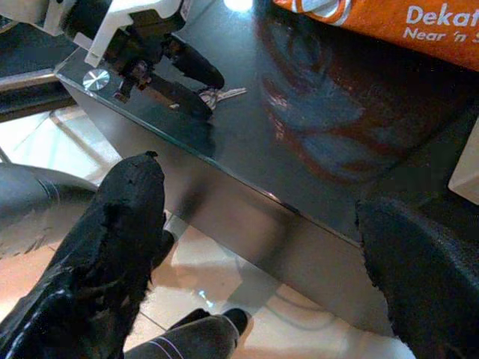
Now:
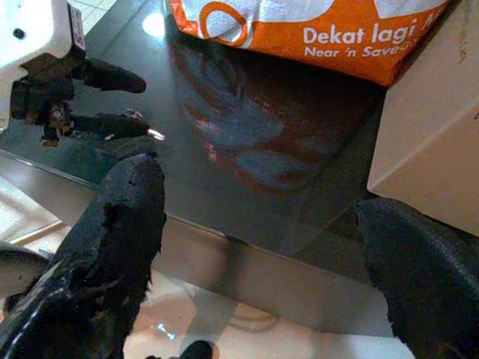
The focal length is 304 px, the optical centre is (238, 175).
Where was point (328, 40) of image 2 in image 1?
[434, 21]
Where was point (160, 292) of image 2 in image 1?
[209, 257]
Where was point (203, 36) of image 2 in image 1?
[296, 9]
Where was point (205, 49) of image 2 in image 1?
[295, 24]
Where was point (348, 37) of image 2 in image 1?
[460, 19]
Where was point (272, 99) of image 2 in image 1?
[355, 82]
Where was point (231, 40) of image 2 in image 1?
[325, 15]
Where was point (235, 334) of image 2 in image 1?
[273, 312]
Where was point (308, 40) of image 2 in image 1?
[412, 19]
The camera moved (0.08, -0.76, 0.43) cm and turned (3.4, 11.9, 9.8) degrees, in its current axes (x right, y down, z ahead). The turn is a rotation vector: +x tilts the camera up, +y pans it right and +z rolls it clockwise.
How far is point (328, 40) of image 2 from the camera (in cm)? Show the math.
In image 1: (434, 21)
Lens distortion: small
Corrected for the turn = (434, 21) rotated by (-3.4, -11.9, -9.8) degrees = (327, 34)
Disparity in y = 34 − 40 = -6 px, too small to triangulate
Depth by eye ≈ 28.9 cm
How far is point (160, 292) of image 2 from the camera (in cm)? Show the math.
In image 1: (209, 257)
Lens distortion: small
Corrected for the turn = (209, 257) rotated by (-3.4, -11.9, -9.8) degrees = (159, 290)
Disparity in y = 290 − 292 = -2 px, too small to triangulate
Depth by eye ≈ 72.7 cm
